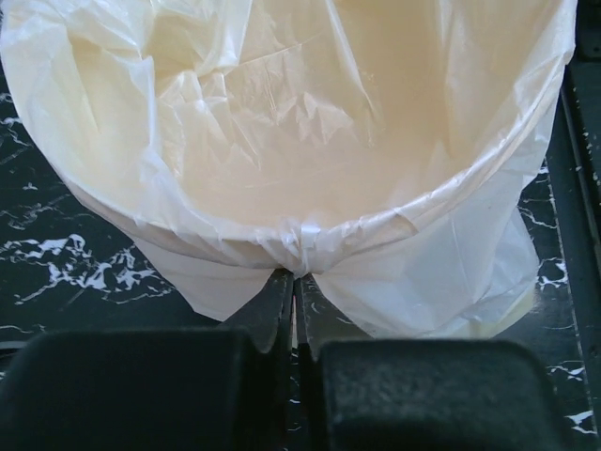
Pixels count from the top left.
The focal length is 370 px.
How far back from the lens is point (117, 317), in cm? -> I'd say 36.2 cm.
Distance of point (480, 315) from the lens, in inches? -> Around 12.6 in.
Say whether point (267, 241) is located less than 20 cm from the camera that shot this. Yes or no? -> Yes.
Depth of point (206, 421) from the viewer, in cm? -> The depth is 3.0 cm.
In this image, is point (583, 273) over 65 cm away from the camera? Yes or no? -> No.
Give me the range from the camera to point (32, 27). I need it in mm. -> Point (32, 27) sits about 145 mm away.
